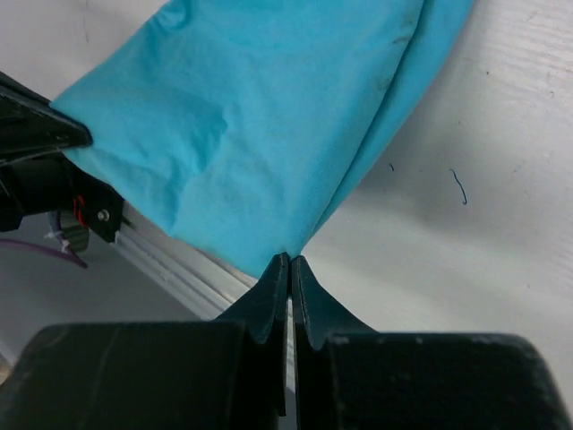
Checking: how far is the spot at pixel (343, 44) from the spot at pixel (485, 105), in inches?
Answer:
Around 3.6 in.
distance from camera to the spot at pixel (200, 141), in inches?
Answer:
9.2 in.
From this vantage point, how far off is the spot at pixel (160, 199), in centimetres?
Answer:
21.8 cm.
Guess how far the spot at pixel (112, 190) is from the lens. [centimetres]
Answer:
Depth: 39.1 cm.
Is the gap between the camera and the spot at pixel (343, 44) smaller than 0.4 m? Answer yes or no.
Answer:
yes
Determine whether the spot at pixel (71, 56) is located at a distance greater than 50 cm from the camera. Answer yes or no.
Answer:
no
